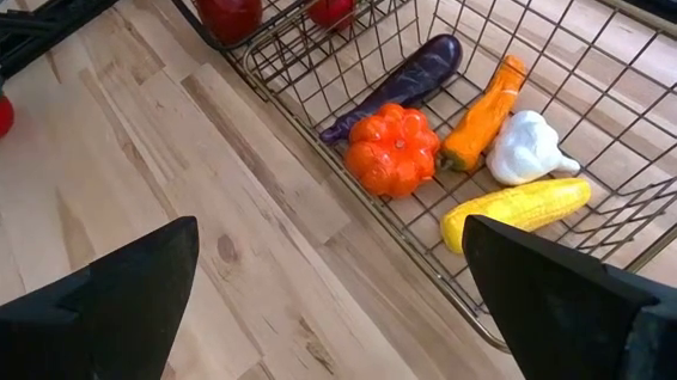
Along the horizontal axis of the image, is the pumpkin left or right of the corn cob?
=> Left
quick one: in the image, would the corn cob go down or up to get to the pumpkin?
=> Up
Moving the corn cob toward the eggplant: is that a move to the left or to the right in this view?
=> Left
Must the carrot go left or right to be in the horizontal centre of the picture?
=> Left
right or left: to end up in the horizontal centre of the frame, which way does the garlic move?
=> Left
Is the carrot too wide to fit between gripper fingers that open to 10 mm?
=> Yes
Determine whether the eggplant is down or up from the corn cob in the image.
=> Up
